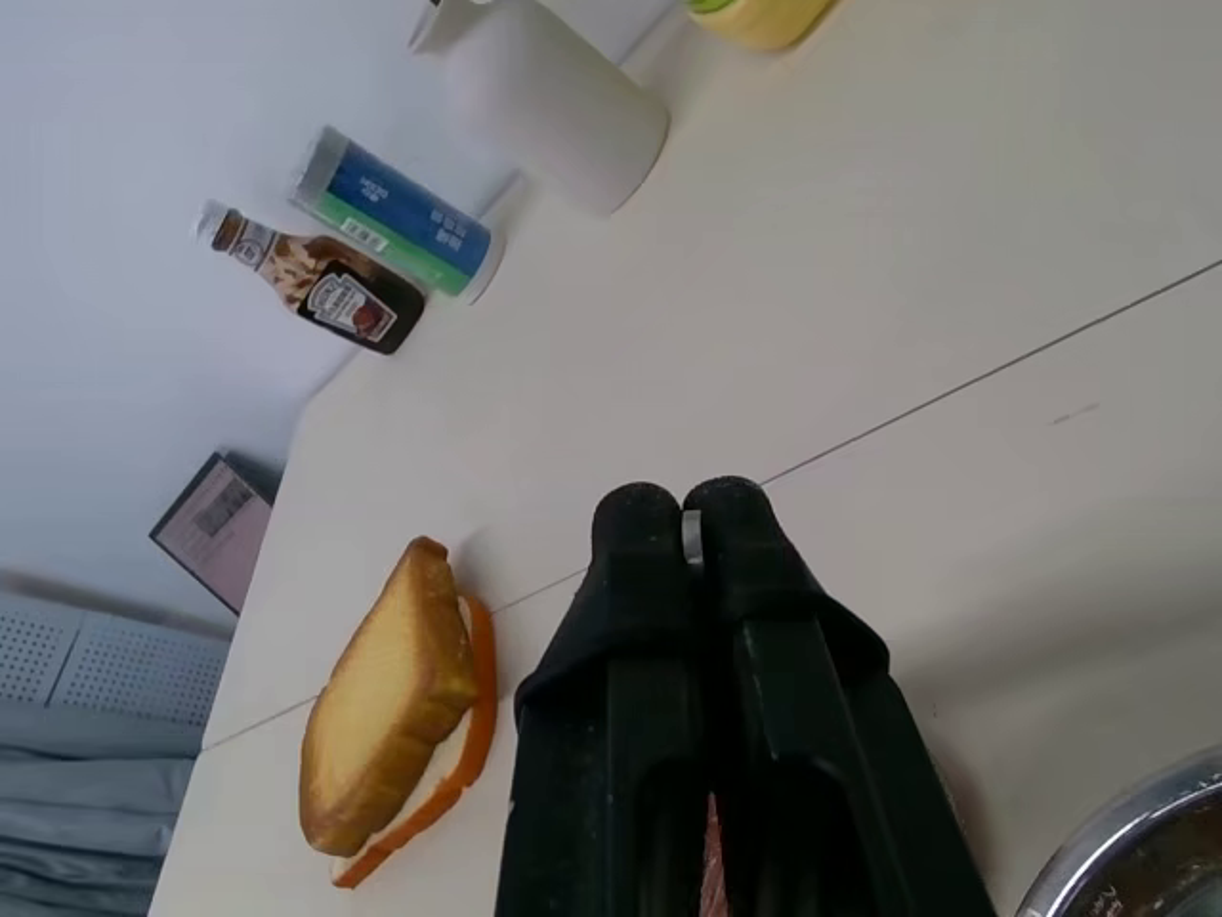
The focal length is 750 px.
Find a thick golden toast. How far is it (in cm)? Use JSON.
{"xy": [401, 688], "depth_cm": 33.9}
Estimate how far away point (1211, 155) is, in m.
0.19
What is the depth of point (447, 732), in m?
0.33
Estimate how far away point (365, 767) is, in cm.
34.0
